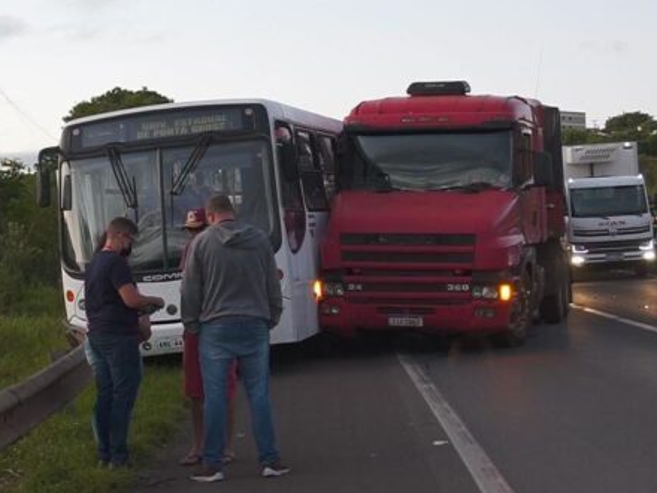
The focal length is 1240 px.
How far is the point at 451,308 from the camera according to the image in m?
15.3

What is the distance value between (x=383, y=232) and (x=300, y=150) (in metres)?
1.50

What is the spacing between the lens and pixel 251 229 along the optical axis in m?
8.60

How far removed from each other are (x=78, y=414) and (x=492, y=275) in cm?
590

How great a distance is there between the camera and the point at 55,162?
53.8 ft

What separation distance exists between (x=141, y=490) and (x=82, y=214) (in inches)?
281

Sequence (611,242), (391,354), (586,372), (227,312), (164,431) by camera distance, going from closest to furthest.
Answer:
(227,312) → (164,431) → (586,372) → (391,354) → (611,242)

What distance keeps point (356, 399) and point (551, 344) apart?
17.8ft

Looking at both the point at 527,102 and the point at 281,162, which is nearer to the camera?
the point at 281,162

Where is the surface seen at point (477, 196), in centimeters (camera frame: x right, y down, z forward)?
(189, -64, 1575)

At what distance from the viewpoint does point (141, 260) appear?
48.6 feet

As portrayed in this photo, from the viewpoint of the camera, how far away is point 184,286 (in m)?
8.58

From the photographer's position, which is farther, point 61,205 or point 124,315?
point 61,205

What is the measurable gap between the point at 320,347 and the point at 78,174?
450cm

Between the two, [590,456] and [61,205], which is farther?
[61,205]

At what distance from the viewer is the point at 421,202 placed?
15.7 metres

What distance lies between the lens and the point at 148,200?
1478 centimetres

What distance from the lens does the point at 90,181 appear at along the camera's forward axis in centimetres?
1506

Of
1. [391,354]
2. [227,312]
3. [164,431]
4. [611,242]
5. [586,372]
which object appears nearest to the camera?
[227,312]

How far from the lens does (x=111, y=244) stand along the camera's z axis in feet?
29.0

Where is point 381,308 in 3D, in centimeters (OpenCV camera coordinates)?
(66, 78, 1553)

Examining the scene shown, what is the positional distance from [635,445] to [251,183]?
6.81 meters

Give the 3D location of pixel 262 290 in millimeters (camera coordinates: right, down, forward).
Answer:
(-454, 302, 8546)
